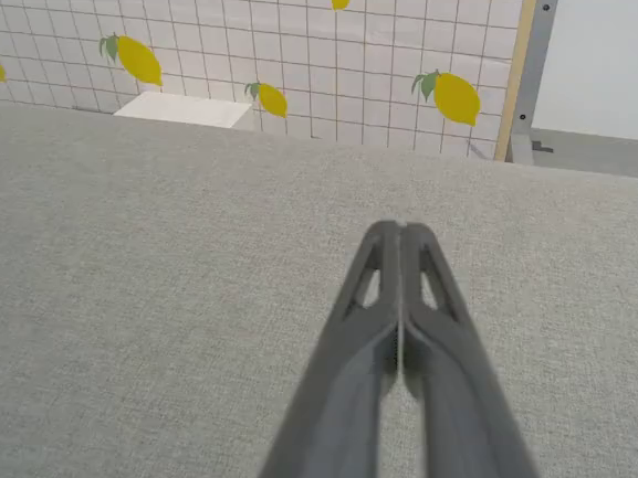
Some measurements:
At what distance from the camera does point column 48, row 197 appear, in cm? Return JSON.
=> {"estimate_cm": 38.9}
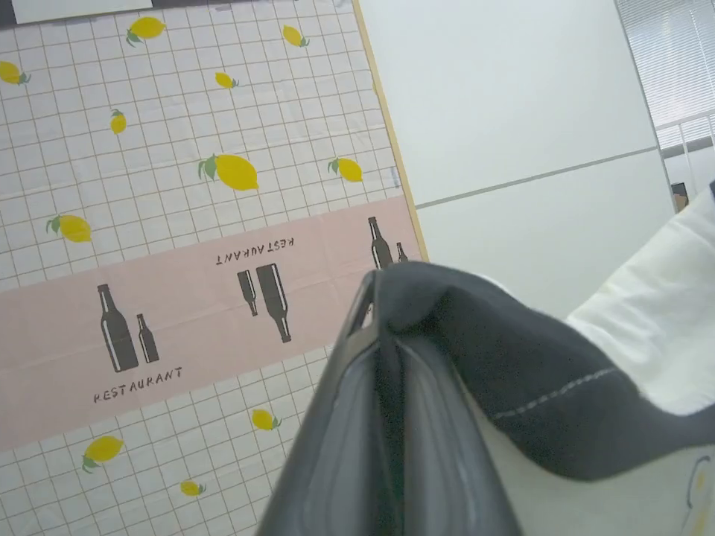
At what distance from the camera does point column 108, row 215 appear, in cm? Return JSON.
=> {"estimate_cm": 78.4}
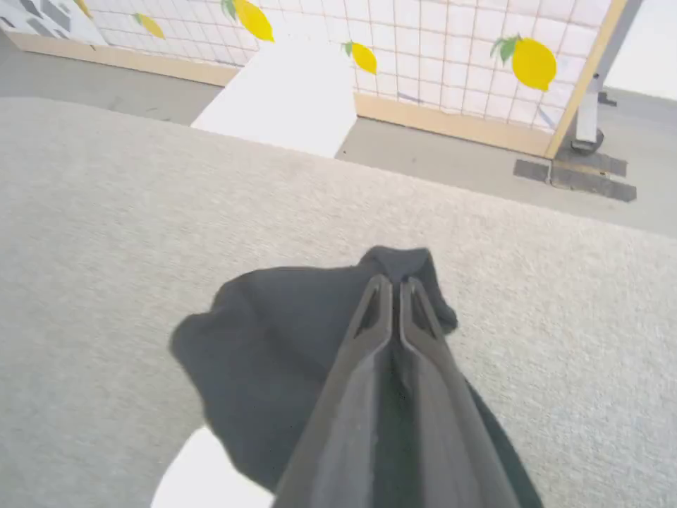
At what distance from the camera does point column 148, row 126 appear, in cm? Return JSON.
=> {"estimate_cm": 37.9}
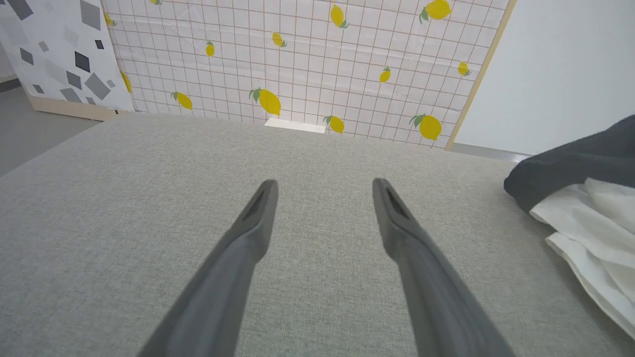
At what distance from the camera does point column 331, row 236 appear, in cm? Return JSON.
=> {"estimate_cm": 21.5}
